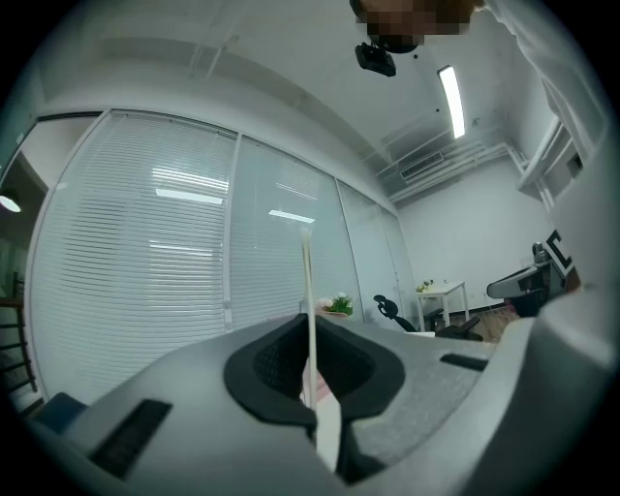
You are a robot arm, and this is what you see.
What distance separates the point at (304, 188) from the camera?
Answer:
123 cm
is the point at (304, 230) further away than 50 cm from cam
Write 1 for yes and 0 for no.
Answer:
1
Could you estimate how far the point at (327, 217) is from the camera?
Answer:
131 cm
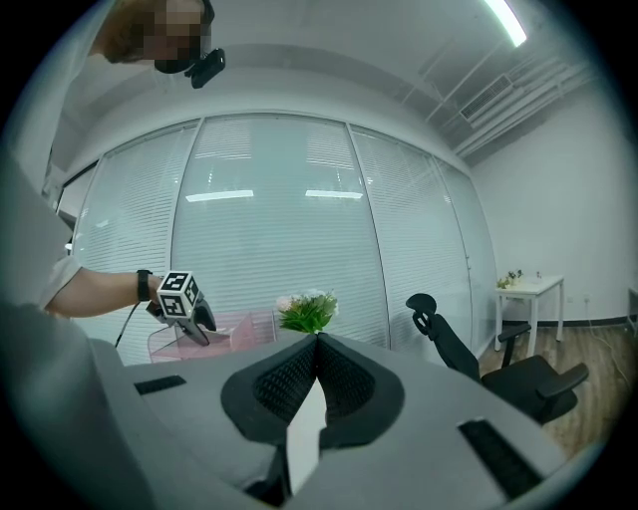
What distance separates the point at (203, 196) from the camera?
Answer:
64 cm
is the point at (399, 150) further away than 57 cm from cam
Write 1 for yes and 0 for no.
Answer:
1
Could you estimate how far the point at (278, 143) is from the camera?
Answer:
81 cm
